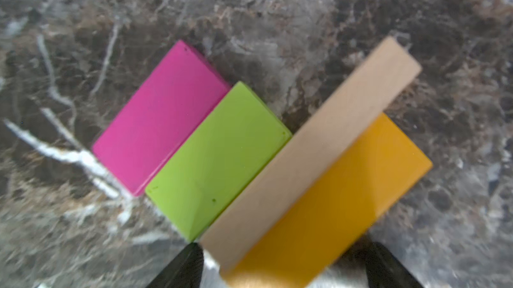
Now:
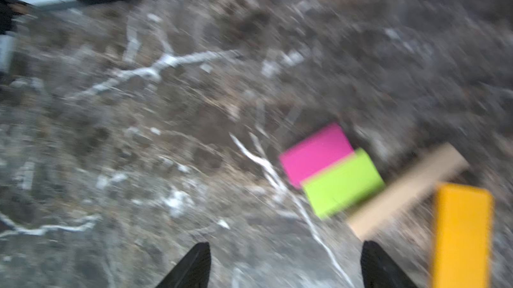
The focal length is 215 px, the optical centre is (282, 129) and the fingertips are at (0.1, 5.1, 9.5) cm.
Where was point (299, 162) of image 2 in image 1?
[125, 141]
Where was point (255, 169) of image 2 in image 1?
[72, 176]
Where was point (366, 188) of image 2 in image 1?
[264, 156]
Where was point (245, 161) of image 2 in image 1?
[50, 167]
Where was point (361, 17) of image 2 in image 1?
out of view
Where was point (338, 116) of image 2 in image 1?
[196, 29]
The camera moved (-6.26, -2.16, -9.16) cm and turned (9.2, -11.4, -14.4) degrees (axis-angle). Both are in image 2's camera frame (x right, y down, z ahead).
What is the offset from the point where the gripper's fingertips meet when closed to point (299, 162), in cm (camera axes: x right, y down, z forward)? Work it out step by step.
Same point in image 1: (125, 141)
Lens distortion: small
Corrected for the turn = (125, 141) rotated by (-9.2, 11.4, 14.4) degrees = (179, 142)
Parallax in x = 179 − 299 = -120 px
Pixels from centre = 179 − 282 = -103 px
Depth = (focal length × move right − pixels from centre × move ahead) / parallax = (215 × (-6.26) − (-103) × (-9.16)) / (-120) = (-1345.9 − 943.48) / (-120) = -2289.38 / (-120) = 19.1 cm
Right of the camera ≈ 1.4 cm
Down from the camera ≈ 2.7 cm
From the fingertips = (right, down, depth) − fingertips = (1.4, 2.7, 19.1) − (0.1, 5.1, 9.5) = (1.3, -2.4, 9.6) cm
If I closed now, would that point be between the fingertips? no
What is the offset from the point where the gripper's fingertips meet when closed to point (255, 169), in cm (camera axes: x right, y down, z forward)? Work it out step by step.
Same point in image 1: (72, 176)
Lens distortion: small
Corrected for the turn = (72, 176) rotated by (-9.2, 11.4, 14.4) degrees = (130, 160)
Parallax in x = 130 − 255 = -125 px
Pixels from centre = 130 − 282 = -152 px
Depth = (focal length × move right − pixels from centre × move ahead) / parallax = (215 × (-6.26) − (-152) × (-9.16)) / (-125) = (-1345.9 − 1392.32) / (-125) = -2738.22 / (-125) = 21.9 cm
Right of the camera ≈ -2.8 cm
Down from the camera ≈ 3.8 cm
From the fingertips = (right, down, depth) − fingertips = (-2.8, 3.8, 21.9) − (0.1, 5.1, 9.5) = (-2.9, -1.3, 12.4) cm
If I closed now, would that point be between the fingertips? no
